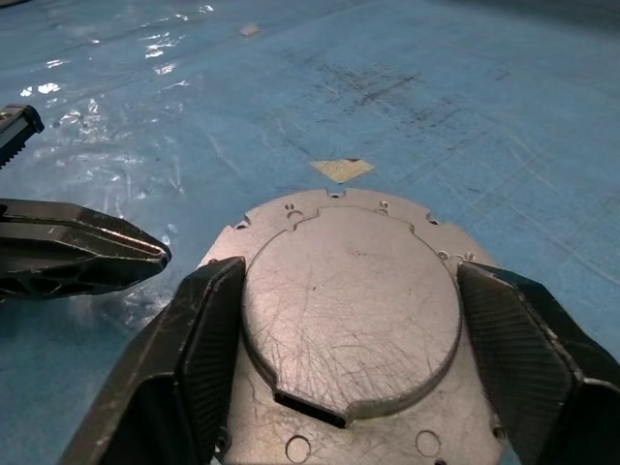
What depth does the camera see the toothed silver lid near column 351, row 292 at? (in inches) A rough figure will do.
4 inches
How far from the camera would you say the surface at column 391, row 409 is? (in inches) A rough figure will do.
3 inches
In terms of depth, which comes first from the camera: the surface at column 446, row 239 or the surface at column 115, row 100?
the surface at column 446, row 239
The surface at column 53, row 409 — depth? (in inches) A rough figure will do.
5 inches
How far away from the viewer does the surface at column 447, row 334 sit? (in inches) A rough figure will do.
3 inches
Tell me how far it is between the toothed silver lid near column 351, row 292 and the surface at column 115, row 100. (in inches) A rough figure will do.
11 inches
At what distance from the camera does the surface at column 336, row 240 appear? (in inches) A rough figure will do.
4 inches
